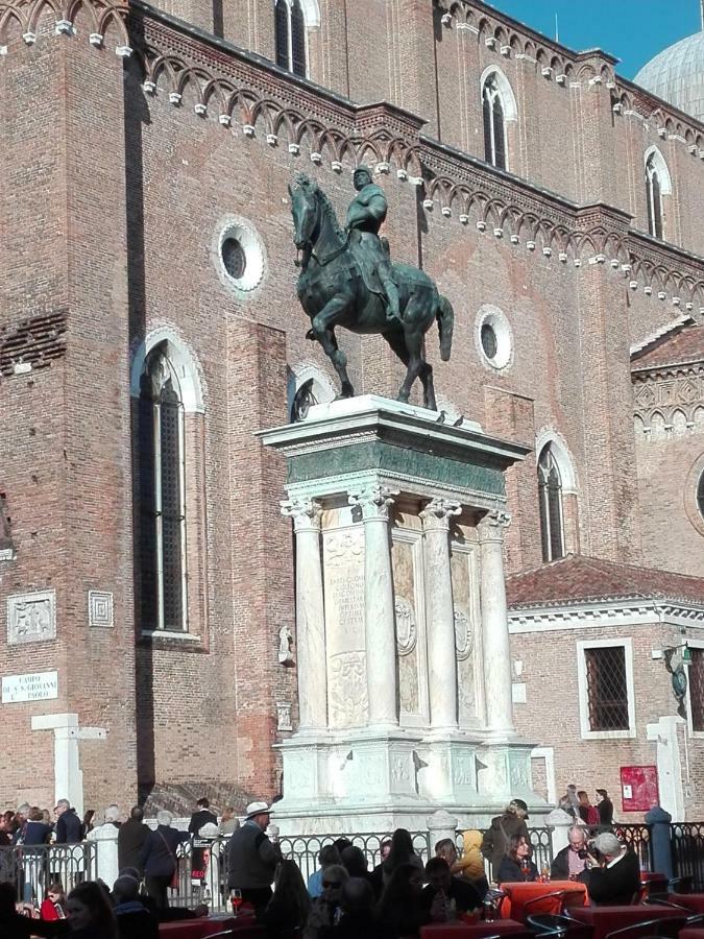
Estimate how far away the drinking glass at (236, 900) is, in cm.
1467.2
